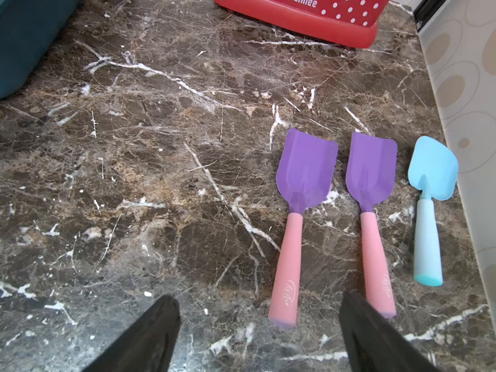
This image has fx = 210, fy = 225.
Prompt: With 91 millimetres more along my pointing direction, would I still be short of the light blue shovel at pixel (434, 163)? (Y/N)
Response: Y

Prompt: Figure out the distance from the fingertips to the purple shovel at pixel (307, 162).
Response: It's 188 millimetres.

Prompt: How far across, left or right, is the light blue shovel at pixel (434, 163) from the jaws?
Response: That's 244 millimetres right.

